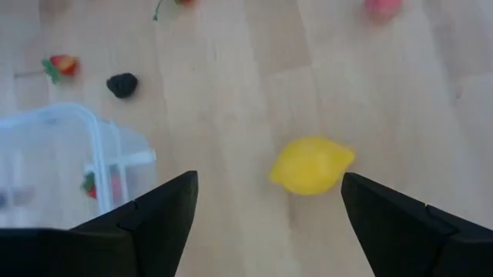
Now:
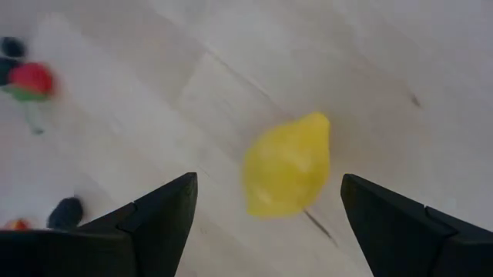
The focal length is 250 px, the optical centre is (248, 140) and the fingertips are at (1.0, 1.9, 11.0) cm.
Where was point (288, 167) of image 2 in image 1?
[315, 165]
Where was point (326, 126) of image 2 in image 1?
[351, 159]
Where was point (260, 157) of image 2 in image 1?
[296, 151]
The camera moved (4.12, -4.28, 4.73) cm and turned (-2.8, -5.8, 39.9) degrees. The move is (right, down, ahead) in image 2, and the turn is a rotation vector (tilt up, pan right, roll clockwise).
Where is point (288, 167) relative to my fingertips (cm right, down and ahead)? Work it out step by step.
Same point in image 1: (315, 165)
Lens distortion: small
Without the rotation = (315, 165) rotated by (2.8, 5.8, -39.9) degrees = (337, 95)
Shift in y = 95 - 167 = -72 px
Pixels from centre = 95 - 140 = -45 px
Depth = (focal length * move down - pixels from centre * move ahead) / shift = (250 * (-4.28) - (-45) * 4.73) / (-72) = (-1070 - (-212.85)) / (-72) = -857.15 / (-72) = 11.9 cm
Right of the camera = (x - centre x) * depth / focal length = (288 - 248) * 11.9 / 250 = 1.9 cm
Down from the camera = (y - centre y) * depth / focal length = (167 - 140) * 11.9 / 250 = 1.3 cm
From the fingertips = (right, down, depth) - fingertips = (1.9, 1.3, 11.9) - (1.0, 1.9, 11.0) = (0.9, -0.6, 0.9) cm
If I closed now, would that point be between the fingertips? maybe
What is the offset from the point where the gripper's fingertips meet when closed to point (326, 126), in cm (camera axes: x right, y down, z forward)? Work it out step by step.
Same point in image 1: (351, 159)
Lens distortion: small
Without the rotation = (351, 159) rotated by (2.8, 5.8, -39.9) degrees = (364, 65)
Shift in y = 65 - 126 = -61 px
Pixels from centre = 65 - 140 = -75 px
Depth = (focal length * move down - pixels from centre * move ahead) / shift = (250 * (-4.28) - (-75) * 4.73) / (-61) = (-1070 - (-354.75)) / (-61) = -715.25 / (-61) = 11.7 cm
Right of the camera = (x - centre x) * depth / focal length = (326 - 248) * 11.7 / 250 = 3.7 cm
Down from the camera = (y - centre y) * depth / focal length = (126 - 140) * 11.7 / 250 = -0.7 cm
From the fingertips = (right, down, depth) - fingertips = (3.7, -0.7, 11.7) - (1.0, 1.9, 11.0) = (2.7, -2.6, 0.7) cm
If I closed now, would that point be between the fingertips? no
